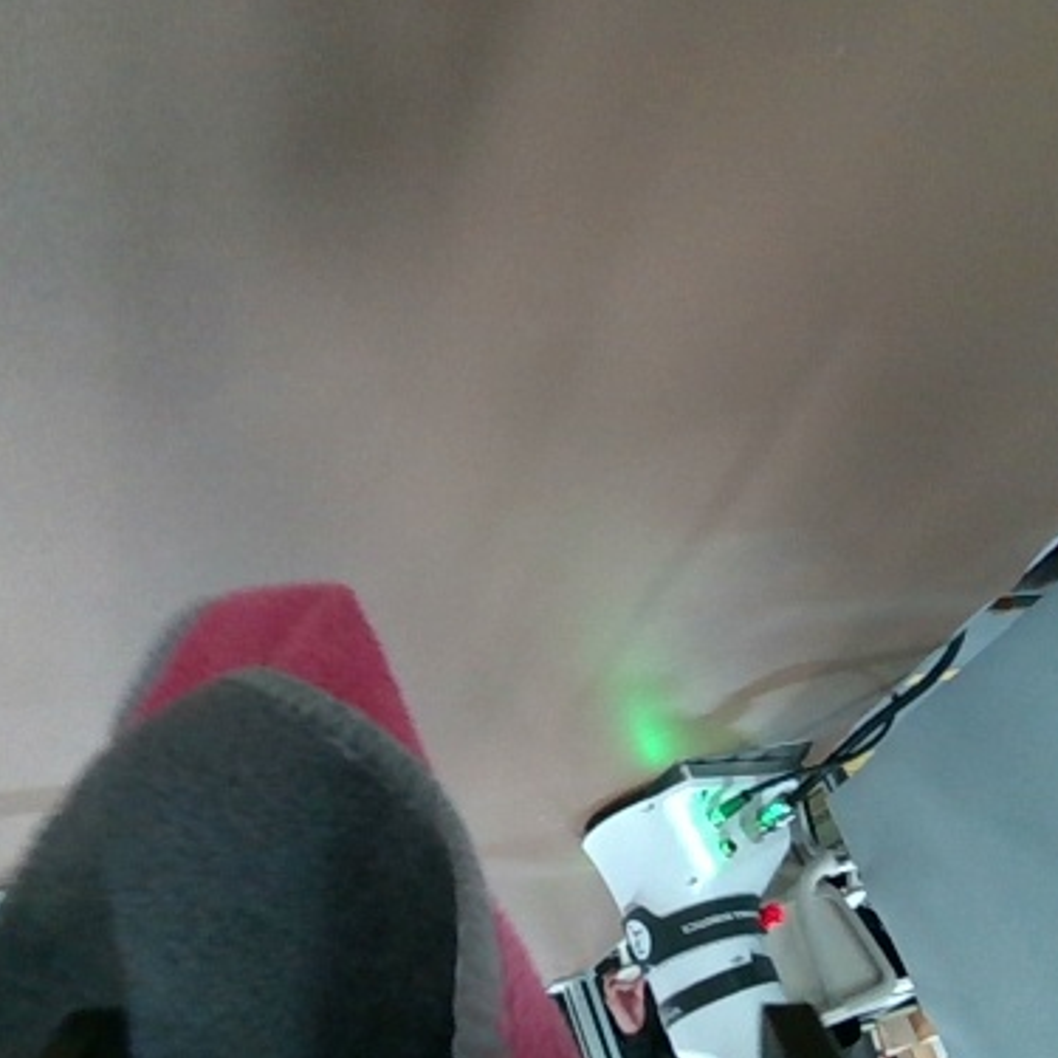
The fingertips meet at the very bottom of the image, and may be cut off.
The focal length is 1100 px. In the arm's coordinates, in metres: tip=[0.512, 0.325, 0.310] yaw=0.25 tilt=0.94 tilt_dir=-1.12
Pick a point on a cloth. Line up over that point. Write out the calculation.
Cloth: at (289, 901)
Going straight down, the gripper lands at: (360, 666)
Offset right in the image ≈ -0.018 m
Offset up in the image ≈ 0.016 m (measured parallel to the ground, though from here the point appears below the landing spot)
Image right, in the arm's axes = (cos(yaw), sin(yaw)) = (cos(0.25), sin(0.25)) = (0.969, 0.247)
Image up, in the arm's axes = (-sin(yaw), cos(yaw)) = (-0.247, 0.969)
Move = offset right × image right + offset up × image up = -0.018 × (0.969, 0.247) + 0.016 × (-0.247, 0.969) = (-0.021, 0.011) m
Goal = tip + move = (0.512, 0.325) + (-0.021, 0.011) = (0.491, 0.336) m
Length of the move = √((-0.021)² + 0.011²) = 0.024 m
Lined up before the move (within 0.02 m)? 0.024 ≥ 0.02, so no
